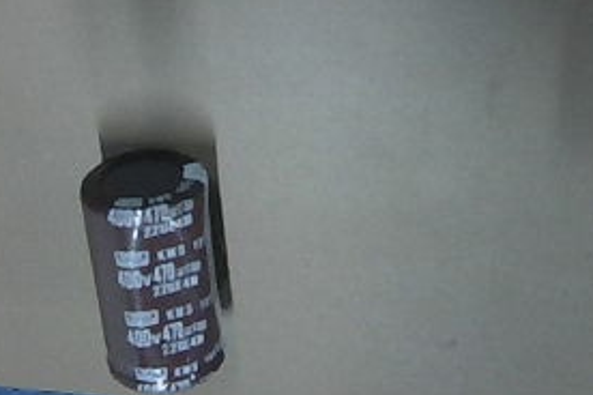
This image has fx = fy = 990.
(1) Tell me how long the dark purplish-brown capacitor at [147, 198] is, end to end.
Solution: 5.7 cm
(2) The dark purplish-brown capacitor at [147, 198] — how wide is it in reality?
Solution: 2.7 cm
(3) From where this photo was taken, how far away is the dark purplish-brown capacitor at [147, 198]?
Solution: 22.1 cm
